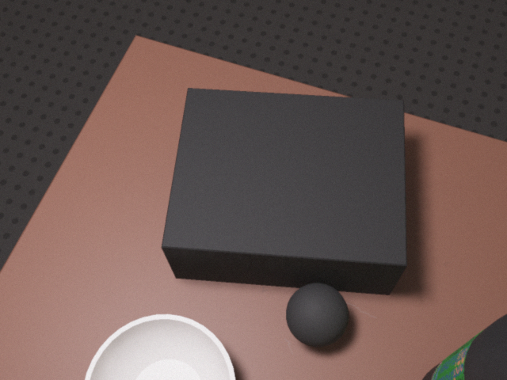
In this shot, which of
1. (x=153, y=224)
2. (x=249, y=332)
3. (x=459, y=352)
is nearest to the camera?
(x=459, y=352)

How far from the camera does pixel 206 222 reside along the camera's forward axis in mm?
401

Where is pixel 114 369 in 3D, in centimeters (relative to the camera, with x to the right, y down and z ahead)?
(-9.3, 12.0, 41.0)

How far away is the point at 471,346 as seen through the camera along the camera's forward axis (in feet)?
1.013

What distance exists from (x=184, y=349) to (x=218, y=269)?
2.33 inches

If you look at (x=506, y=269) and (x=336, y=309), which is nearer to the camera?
(x=336, y=309)

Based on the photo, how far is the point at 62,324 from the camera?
44.2cm

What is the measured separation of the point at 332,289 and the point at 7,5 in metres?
1.235

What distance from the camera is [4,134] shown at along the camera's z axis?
4.029 ft

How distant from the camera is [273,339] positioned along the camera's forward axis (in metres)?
0.433

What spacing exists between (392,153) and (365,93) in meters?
0.853

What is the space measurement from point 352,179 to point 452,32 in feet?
3.330

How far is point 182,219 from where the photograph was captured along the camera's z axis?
15.86 inches

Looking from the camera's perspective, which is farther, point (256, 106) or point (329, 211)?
point (256, 106)

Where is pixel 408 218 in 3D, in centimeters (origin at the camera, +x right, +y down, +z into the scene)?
(11.8, 2.2, 47.0)

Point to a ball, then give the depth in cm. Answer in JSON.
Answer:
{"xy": [317, 315], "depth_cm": 39.7}

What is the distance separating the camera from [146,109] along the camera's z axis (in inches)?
20.51

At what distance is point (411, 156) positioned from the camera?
0.494 m
